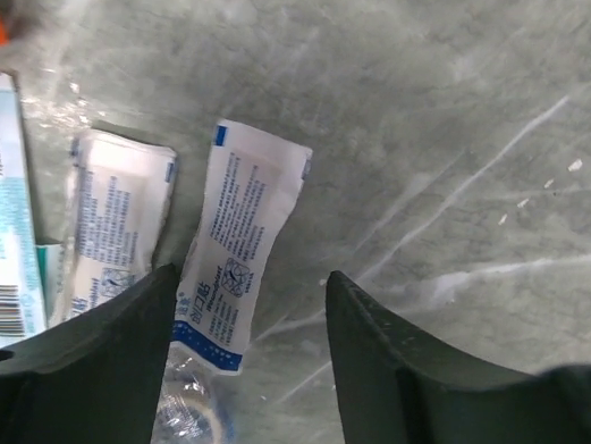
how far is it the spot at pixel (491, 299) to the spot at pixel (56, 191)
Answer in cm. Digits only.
16.0

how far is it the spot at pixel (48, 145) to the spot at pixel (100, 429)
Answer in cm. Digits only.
8.4

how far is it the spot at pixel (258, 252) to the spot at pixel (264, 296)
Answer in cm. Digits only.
1.8

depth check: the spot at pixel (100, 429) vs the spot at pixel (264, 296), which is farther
spot at pixel (264, 296)

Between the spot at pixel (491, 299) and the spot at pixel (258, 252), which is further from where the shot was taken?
spot at pixel (491, 299)

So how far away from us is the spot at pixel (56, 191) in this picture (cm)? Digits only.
13.0

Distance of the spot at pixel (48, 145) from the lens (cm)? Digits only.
12.6

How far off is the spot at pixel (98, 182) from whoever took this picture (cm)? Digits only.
12.8

